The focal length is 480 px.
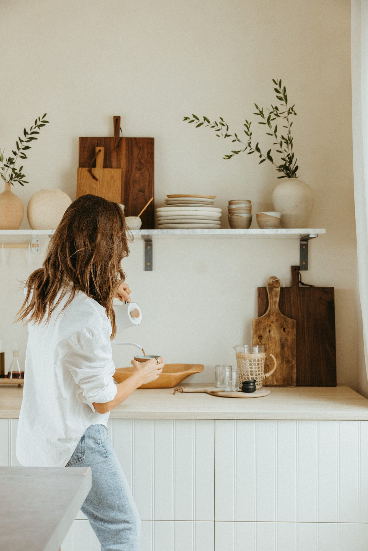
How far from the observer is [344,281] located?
7.41ft

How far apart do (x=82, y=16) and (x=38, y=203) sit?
3.20ft

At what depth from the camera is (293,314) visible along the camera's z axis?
2.21 meters

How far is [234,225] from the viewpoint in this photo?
2115mm

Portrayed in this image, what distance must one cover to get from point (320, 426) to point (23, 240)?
5.12 feet

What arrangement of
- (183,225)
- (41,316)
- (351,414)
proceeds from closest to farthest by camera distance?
(41,316) < (351,414) < (183,225)

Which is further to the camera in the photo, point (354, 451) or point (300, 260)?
point (300, 260)

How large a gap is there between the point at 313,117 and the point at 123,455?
1726 mm

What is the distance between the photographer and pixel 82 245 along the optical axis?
4.46 feet

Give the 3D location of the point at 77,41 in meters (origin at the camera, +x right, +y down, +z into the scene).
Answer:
(-0.51, -1.14, 2.31)

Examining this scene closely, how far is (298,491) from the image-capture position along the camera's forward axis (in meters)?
1.71

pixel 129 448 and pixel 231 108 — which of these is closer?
pixel 129 448

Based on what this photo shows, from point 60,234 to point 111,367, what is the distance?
409 mm

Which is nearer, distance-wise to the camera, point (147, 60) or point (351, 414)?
point (351, 414)

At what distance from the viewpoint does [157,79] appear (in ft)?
7.52

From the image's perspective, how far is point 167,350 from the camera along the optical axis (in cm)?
228

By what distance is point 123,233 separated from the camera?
1.46 meters

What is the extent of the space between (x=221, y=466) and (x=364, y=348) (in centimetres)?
71

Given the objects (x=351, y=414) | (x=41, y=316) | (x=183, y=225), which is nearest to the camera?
(x=41, y=316)

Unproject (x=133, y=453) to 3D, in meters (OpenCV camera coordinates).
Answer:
(-0.18, 0.64, 1.72)

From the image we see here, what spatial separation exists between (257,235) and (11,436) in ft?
4.28

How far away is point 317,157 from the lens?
227cm

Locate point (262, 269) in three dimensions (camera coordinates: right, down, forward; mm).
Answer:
(373, -30, 2271)
